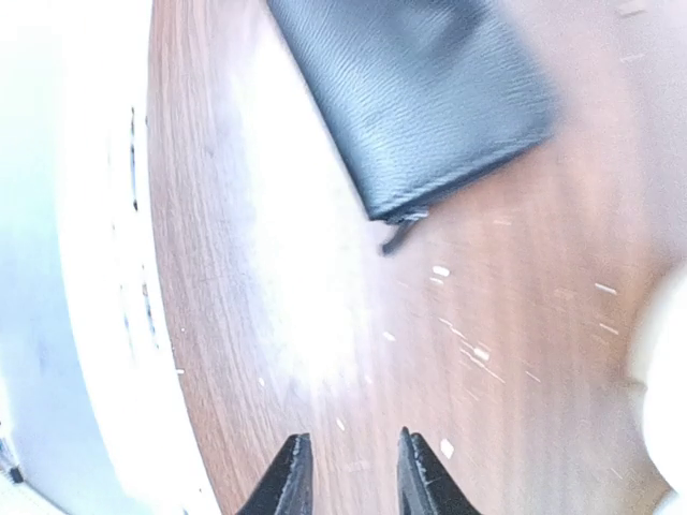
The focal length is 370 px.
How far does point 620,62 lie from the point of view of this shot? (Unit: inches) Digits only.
5.7
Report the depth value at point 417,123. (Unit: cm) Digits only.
15.4
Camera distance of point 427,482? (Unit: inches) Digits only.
2.6
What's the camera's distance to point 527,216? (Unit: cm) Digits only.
16.8
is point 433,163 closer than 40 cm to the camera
yes
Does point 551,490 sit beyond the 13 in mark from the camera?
no
